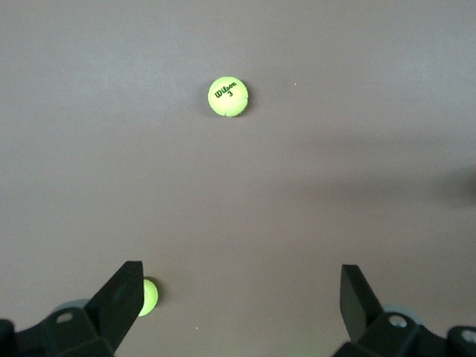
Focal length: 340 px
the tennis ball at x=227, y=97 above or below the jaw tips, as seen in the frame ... Above
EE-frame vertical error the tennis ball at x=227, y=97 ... Up: 126 mm
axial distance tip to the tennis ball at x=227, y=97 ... 404 mm
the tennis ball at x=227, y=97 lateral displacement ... Left: 50 mm
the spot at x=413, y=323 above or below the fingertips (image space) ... Below
